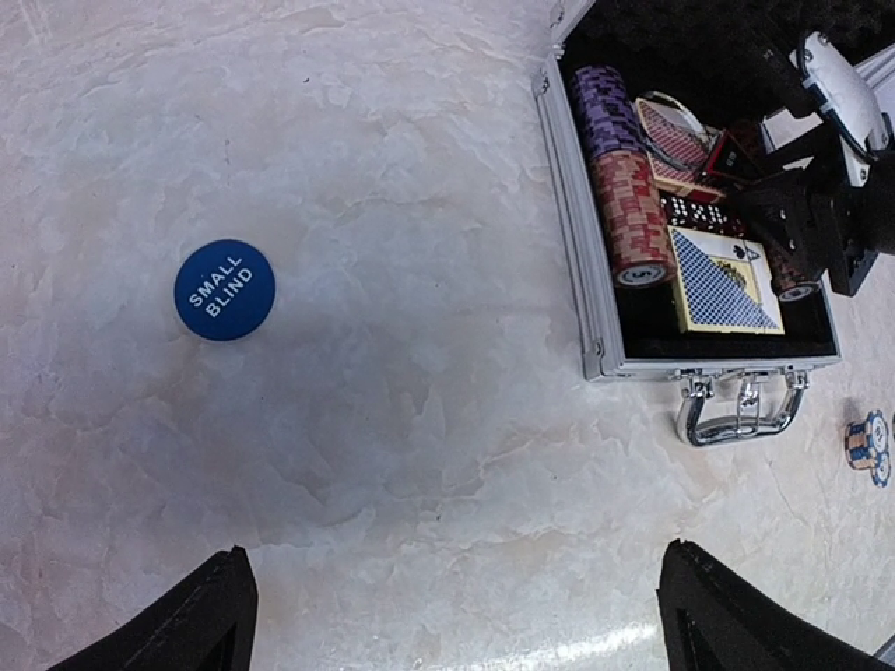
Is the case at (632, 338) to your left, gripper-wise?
No

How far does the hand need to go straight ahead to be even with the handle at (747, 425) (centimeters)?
13.8cm

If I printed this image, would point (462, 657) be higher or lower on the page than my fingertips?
Lower

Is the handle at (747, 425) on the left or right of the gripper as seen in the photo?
Right

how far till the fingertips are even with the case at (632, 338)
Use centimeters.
14.3cm

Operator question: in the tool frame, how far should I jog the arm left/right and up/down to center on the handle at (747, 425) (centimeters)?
Right 17.4cm, then down 7.0cm

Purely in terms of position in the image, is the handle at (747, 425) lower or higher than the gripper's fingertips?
Higher

